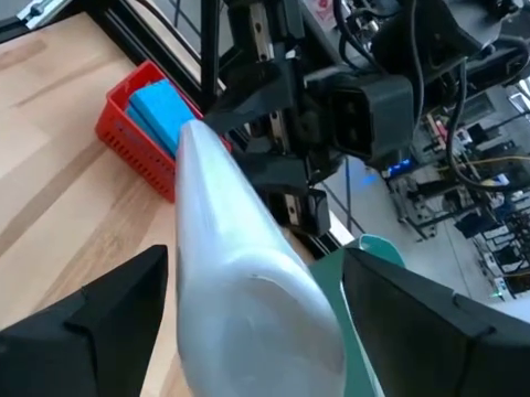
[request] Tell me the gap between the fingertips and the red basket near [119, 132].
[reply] 12.2 inches.
